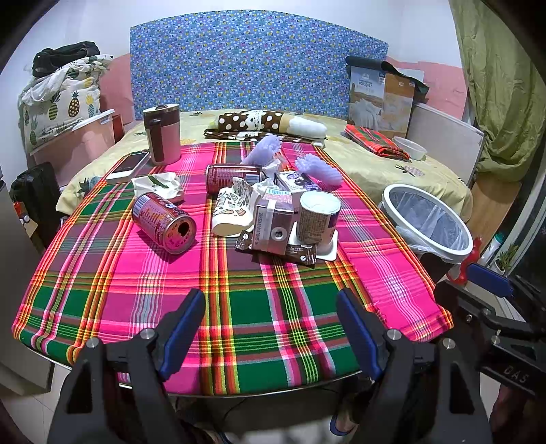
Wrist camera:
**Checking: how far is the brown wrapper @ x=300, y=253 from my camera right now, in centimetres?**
23.5

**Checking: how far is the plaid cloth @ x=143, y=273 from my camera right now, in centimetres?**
20.4

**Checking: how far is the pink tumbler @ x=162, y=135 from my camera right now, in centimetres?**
36.0

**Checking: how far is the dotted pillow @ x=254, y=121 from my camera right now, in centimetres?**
77.3

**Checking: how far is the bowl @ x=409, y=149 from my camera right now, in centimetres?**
97.1

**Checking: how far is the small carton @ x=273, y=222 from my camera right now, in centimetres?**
20.6

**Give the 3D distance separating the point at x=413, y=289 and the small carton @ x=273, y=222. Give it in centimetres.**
19.3

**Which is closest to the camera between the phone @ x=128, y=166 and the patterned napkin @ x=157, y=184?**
patterned napkin

